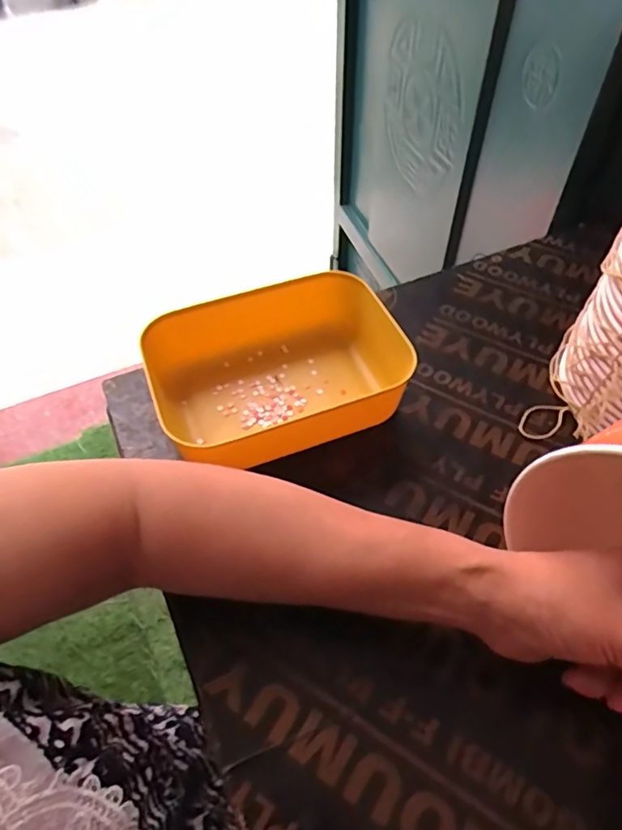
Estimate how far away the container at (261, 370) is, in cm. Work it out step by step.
Endpoints: (155, 409), (408, 338)
Physical size: about 21.2 cm
Size in pixels = sqrt((408 - 155)^2 + (409 - 338)^2) = 263 px
Focal length: about 540 px
Depth = focal length * physical size / size in pixels = 540 * 21.2 / 263 = 43.5 cm
